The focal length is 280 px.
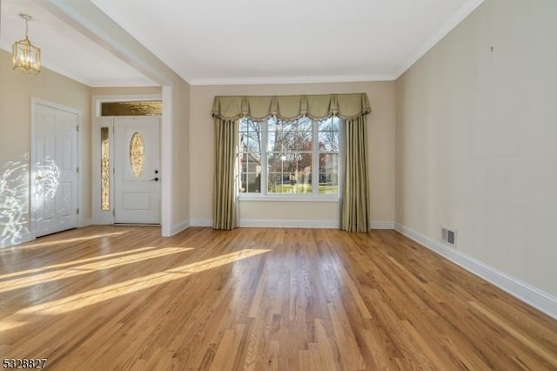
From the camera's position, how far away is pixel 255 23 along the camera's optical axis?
10.9ft

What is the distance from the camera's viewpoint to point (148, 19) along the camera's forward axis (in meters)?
3.22

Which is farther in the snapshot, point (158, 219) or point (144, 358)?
point (158, 219)

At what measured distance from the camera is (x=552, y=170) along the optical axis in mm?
2014

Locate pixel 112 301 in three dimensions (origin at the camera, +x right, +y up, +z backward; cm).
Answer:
(-131, -92, -223)

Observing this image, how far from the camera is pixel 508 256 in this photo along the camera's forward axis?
2412mm

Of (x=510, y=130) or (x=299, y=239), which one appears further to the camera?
(x=299, y=239)

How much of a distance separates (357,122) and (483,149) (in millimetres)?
2469

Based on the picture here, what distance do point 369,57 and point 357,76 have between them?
2.26 feet

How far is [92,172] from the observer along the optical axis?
546cm

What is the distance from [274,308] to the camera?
2121 mm

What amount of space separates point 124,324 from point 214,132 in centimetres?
389

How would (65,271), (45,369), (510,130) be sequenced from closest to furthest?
(45,369) → (510,130) → (65,271)

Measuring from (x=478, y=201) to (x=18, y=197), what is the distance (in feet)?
19.3

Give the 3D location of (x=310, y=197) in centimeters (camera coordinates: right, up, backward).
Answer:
(60, -22, -529)

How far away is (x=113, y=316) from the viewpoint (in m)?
2.00

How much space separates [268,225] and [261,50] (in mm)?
2996

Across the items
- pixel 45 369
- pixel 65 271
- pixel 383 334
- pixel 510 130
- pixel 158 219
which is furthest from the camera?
pixel 158 219

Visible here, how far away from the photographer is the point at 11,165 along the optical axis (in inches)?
156

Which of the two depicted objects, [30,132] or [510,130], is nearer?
[510,130]

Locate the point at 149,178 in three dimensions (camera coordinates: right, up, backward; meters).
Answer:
(-2.48, 0.13, -5.41)

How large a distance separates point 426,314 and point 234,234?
3.24 meters

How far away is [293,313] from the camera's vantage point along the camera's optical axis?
2053 millimetres
